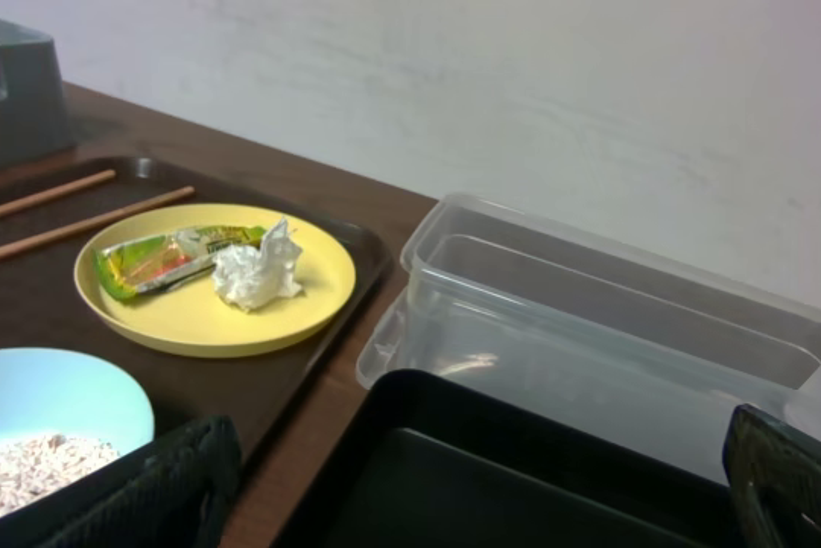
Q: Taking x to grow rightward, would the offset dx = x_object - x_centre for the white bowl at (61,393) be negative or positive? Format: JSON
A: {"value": "negative"}
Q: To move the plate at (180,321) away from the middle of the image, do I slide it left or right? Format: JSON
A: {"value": "left"}
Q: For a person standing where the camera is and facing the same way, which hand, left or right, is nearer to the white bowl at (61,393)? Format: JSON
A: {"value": "left"}
